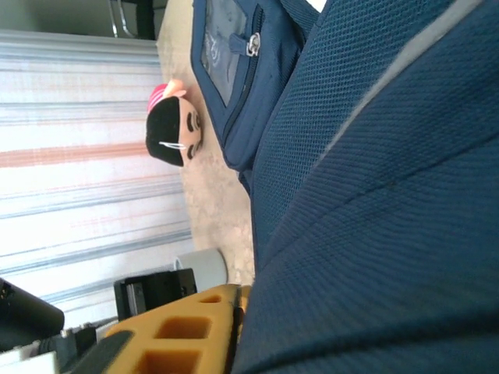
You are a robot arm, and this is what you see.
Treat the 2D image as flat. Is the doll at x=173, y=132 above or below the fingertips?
Above.

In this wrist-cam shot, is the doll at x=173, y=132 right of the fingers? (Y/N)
N.

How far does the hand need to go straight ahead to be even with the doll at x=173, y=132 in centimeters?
~40.3 cm.

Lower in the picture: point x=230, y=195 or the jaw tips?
The jaw tips.

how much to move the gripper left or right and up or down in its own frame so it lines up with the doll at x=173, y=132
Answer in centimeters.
12.4 cm left / 7.3 cm down.

